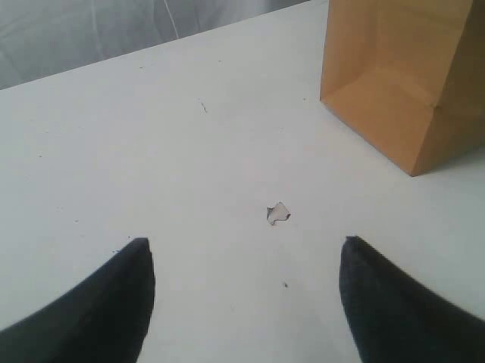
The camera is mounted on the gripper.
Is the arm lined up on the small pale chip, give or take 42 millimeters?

no

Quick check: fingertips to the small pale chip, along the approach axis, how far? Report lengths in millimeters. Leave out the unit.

188

